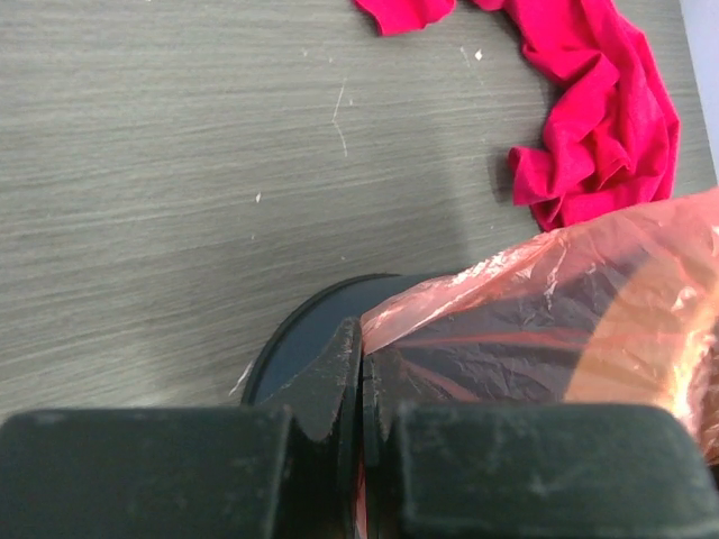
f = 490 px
range to the surface at x=79, y=60: 29.6 centimeters
front-most of the surface at x=688, y=289, the surface at x=330, y=189: The surface at x=688, y=289
the surface at x=238, y=385 camera depth: 32.1 centimeters
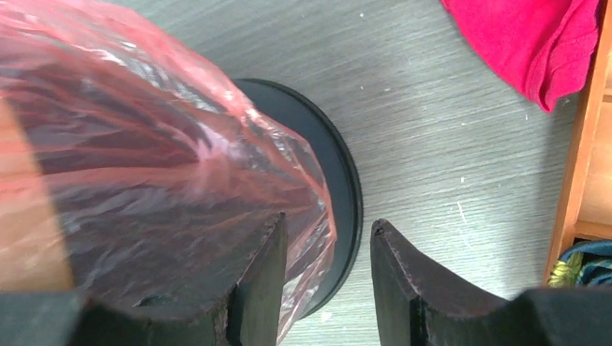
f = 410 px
range to the surface at x=18, y=127: 11.8 centimeters
front-most of the surface at x=135, y=156, the surface at x=327, y=138: The surface at x=135, y=156
the surface at x=318, y=232 camera depth: 18.5 centimeters
